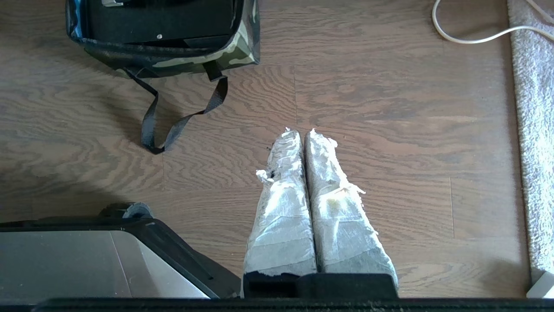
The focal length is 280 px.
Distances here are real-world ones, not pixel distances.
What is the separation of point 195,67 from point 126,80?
0.734ft

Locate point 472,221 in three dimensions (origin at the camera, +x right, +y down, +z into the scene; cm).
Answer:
(41.5, 13.3, 59.4)

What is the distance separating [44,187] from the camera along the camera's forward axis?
635 millimetres

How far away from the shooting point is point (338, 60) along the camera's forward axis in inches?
23.90

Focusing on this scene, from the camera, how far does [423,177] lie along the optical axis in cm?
59.5

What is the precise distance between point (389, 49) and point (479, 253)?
483 mm

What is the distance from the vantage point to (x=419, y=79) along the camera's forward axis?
59.7 centimetres

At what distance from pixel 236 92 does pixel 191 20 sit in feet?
0.577

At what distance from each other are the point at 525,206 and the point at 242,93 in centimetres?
65.7

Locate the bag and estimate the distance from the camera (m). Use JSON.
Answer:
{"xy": [242, 48], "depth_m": 0.487}

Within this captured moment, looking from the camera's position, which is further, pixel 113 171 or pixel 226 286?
pixel 113 171

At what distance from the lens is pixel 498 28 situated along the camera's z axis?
0.590 meters

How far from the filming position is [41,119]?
0.637m

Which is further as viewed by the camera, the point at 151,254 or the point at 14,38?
the point at 14,38

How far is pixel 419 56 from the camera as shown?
598 millimetres

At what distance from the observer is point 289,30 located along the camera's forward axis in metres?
0.614

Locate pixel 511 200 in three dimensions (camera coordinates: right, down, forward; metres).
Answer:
(0.498, 0.089, 0.595)
